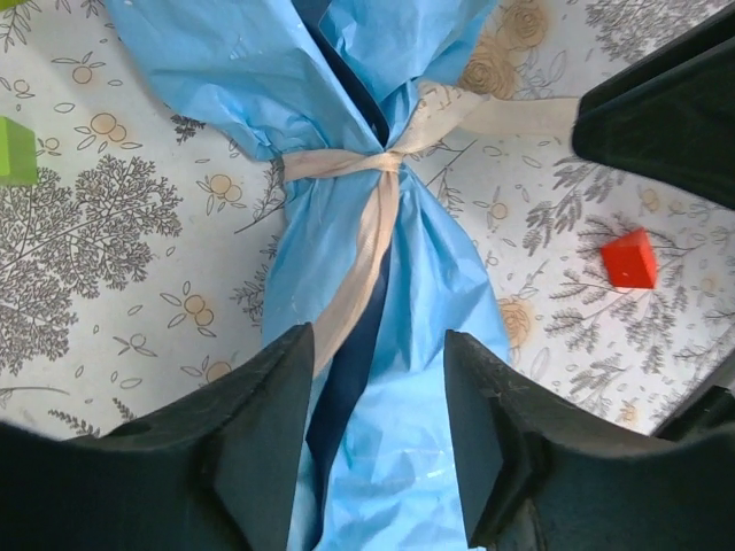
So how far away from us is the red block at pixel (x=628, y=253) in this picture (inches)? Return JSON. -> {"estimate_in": 10.7}
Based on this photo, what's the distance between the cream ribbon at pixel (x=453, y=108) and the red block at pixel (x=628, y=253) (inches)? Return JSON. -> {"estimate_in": 5.6}
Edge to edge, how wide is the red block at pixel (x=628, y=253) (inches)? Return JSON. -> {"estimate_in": 1.1}
